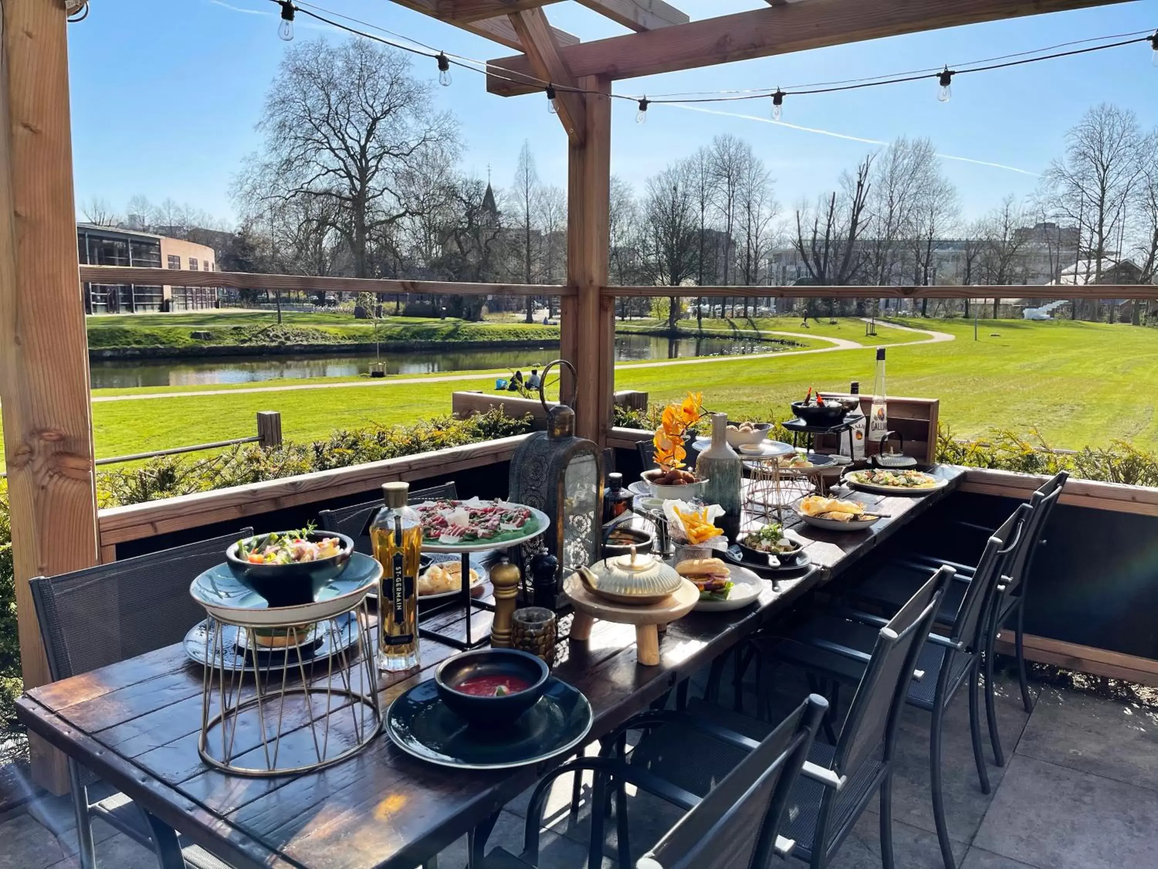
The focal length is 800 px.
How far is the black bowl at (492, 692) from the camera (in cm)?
135.1
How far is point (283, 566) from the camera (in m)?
1.217
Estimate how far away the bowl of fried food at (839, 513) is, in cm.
261.7
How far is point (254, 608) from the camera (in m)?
1.300
